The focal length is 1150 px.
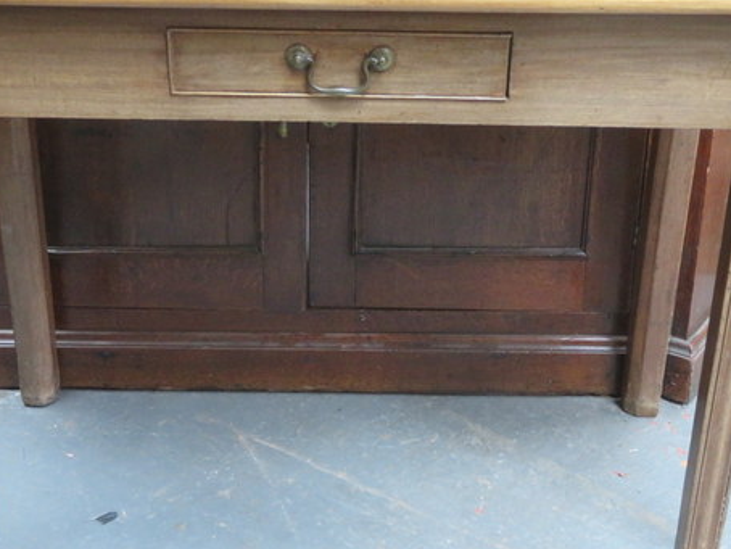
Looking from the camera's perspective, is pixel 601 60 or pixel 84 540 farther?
pixel 84 540

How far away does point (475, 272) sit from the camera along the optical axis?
76.4 inches

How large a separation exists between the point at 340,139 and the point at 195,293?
1.22ft

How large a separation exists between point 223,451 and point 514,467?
46cm

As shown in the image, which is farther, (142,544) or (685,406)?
(685,406)

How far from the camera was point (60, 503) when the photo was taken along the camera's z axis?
1.72m

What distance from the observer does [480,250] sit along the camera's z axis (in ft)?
6.30

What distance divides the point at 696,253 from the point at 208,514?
0.89 meters

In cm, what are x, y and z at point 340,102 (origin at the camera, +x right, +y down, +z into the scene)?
(-3, -19, 127)

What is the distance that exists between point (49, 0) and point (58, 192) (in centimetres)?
74

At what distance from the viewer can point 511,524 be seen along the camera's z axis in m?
1.70

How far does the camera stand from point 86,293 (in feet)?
6.37

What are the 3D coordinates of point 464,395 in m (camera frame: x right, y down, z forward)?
(0.17, 0.21, 2.02)

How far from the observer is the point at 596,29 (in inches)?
48.6

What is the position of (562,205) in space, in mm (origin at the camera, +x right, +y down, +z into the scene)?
(323, -114, 1883)

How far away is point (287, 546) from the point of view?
1650 mm

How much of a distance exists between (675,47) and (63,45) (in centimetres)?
67

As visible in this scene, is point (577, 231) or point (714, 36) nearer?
point (714, 36)

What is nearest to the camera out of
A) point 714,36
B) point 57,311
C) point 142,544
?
point 714,36

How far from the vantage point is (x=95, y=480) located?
1.77m

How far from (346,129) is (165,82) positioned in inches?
23.3

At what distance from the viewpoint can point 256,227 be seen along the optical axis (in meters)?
1.90

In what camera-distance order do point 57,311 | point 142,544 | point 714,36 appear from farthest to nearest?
1. point 57,311
2. point 142,544
3. point 714,36
